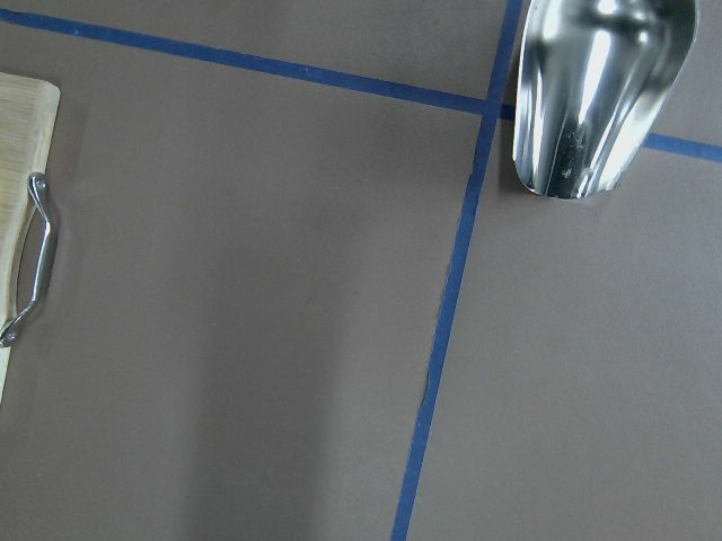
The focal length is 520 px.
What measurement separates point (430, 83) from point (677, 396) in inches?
10.36

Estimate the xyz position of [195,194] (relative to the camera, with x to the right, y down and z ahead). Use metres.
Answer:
(-0.113, -0.051, 0.354)

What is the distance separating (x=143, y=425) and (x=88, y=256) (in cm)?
12.2

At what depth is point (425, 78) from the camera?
0.348 m

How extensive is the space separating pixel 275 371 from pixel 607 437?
22.5 cm

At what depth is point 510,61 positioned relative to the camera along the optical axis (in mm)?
346

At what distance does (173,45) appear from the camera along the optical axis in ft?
1.163

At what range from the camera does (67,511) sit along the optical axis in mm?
359

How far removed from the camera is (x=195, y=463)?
0.356 metres

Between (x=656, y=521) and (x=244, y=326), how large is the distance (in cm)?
30.3

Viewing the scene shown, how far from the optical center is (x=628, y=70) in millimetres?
317

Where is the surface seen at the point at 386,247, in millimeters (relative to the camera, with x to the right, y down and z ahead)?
(16, -14, 349)

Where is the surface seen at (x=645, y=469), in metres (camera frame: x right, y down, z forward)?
(0.187, 0.133, 0.344)

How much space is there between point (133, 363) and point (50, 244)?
100mm

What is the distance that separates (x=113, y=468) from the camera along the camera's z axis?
358 mm

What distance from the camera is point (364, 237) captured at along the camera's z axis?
1.148ft

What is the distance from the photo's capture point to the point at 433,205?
1.141 ft

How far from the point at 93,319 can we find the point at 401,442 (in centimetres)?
22.6
